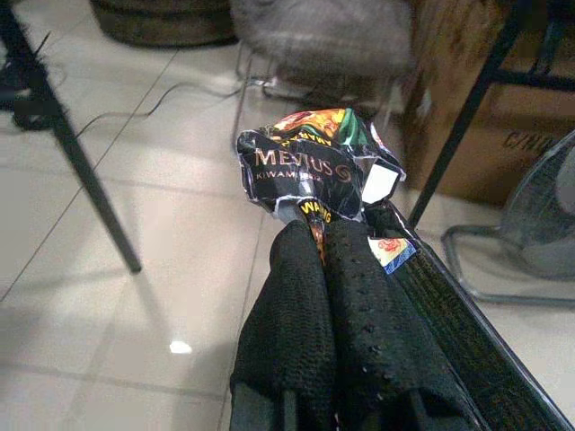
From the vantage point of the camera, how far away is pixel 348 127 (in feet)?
0.444

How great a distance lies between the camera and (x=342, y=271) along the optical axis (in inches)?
2.75

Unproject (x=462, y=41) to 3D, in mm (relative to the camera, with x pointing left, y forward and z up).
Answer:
(-437, 910, 444)

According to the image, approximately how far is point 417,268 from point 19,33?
0.553m

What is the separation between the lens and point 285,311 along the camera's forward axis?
0.200 feet

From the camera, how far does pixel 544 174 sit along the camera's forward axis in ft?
2.289

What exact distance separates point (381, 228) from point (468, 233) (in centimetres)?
106.2

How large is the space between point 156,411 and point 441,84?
1.073 metres

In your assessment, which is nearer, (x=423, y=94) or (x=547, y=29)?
(x=547, y=29)

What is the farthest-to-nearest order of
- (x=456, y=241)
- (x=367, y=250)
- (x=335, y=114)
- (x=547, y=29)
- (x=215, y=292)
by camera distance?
(x=456, y=241)
(x=215, y=292)
(x=547, y=29)
(x=335, y=114)
(x=367, y=250)

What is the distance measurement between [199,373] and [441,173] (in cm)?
72.6

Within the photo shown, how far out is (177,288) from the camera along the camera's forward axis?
0.895 meters

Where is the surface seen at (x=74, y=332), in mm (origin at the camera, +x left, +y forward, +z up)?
(481, 813, -258)

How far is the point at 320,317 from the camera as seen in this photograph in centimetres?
6.0

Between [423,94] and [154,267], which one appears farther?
[423,94]

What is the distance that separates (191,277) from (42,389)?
0.371 m

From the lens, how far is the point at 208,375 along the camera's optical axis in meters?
0.782

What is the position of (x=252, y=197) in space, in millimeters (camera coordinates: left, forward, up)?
(11, 114, 6)

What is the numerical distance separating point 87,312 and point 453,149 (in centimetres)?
92.7

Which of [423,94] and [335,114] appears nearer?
[335,114]

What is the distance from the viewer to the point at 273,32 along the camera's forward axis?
0.922 metres

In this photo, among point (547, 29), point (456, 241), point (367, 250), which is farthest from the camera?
point (456, 241)

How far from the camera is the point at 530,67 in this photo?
0.786m
